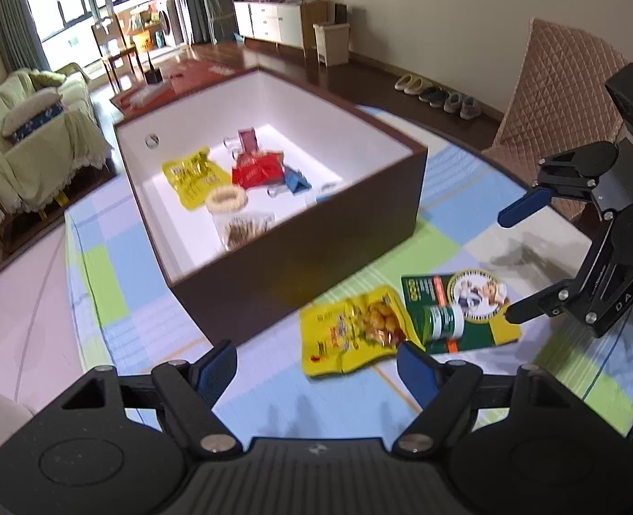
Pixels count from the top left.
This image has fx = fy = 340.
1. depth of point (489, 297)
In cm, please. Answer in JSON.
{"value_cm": 31.9}
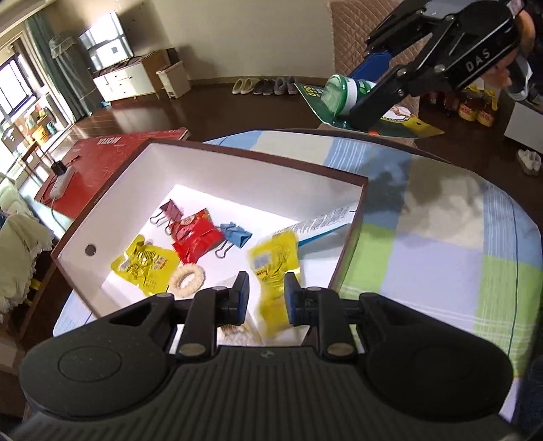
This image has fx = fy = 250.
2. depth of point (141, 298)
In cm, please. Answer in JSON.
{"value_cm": 32.3}
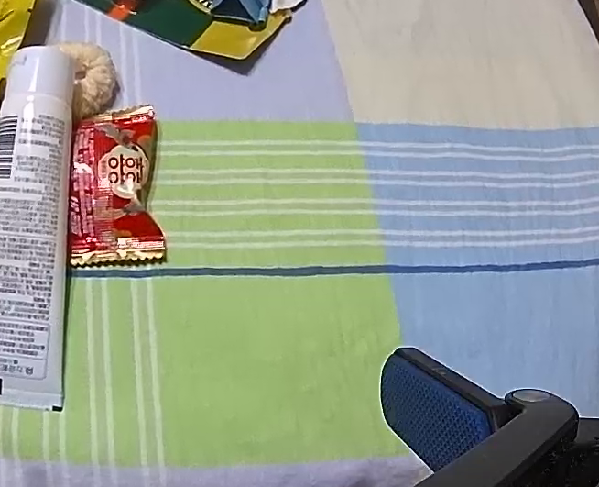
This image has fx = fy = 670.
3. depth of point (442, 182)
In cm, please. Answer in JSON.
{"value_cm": 31.2}
